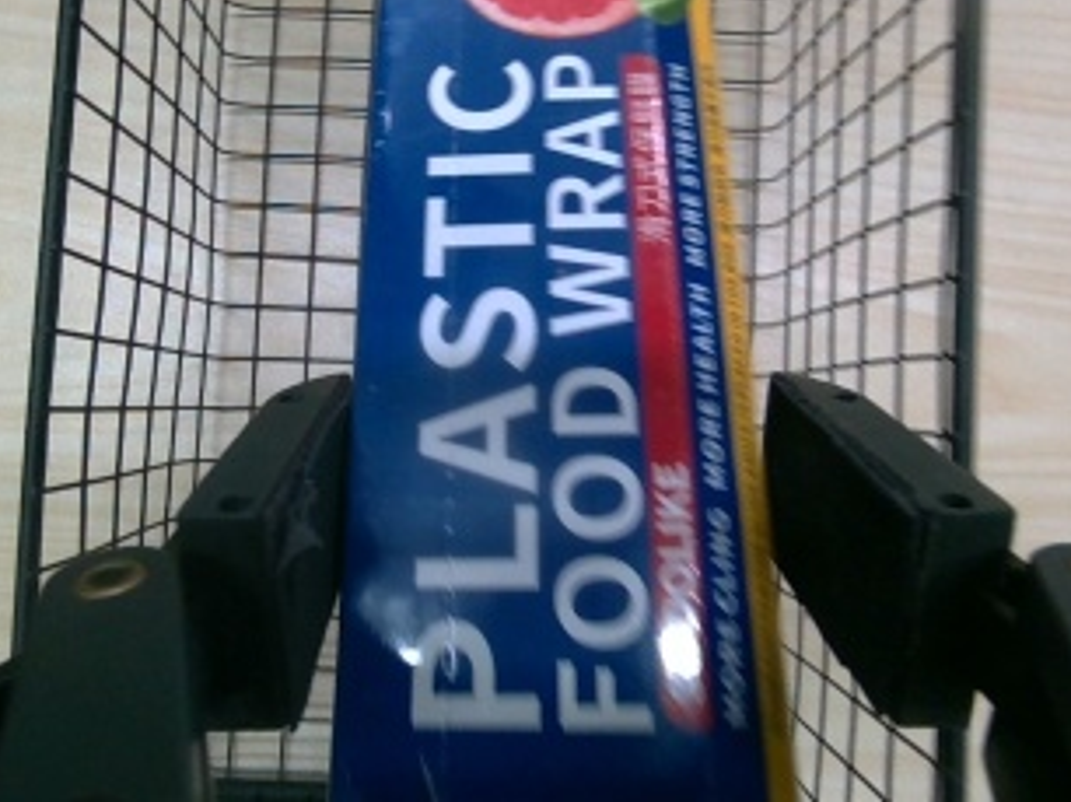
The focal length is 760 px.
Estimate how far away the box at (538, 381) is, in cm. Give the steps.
Actual size ≈ 4.3 cm
Edge pixels: (358, 381), (750, 381)
Size in pixels = 750 - 358 = 392 px
Depth = focal length · actual size / size in pixels = 760 · 4.3 / 392 = 8.3 cm
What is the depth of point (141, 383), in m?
0.195
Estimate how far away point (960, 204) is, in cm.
12.4
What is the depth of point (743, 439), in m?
0.082
